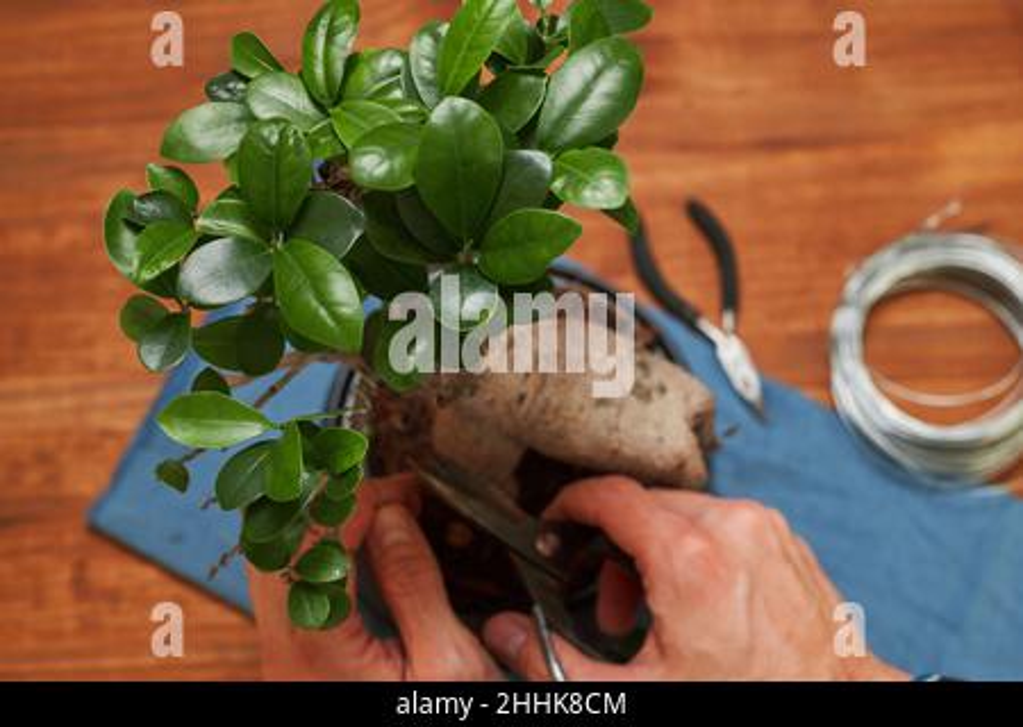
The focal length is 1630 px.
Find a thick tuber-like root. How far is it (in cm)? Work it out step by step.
Pixel: (580, 423)
Endpoints: (435, 419), (712, 428)
Apparent size = sqrt((712 - 435)^2 + (428 - 419)^2) = 277 px
True size ≈ 11.0 cm
Distance = focal length * true size / apparent size = 1630 * 11.0 / 277 = 64.7 cm
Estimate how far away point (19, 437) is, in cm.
76.1
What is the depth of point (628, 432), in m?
0.646
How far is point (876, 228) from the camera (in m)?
0.794
